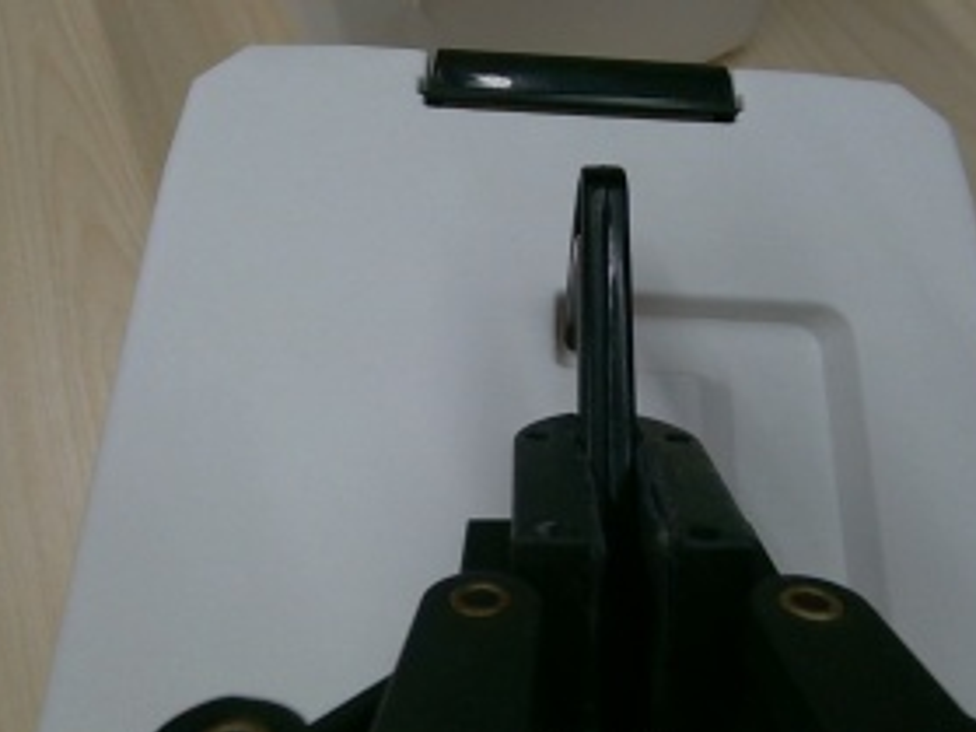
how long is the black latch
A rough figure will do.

about 67 mm

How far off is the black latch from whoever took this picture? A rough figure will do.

about 165 mm

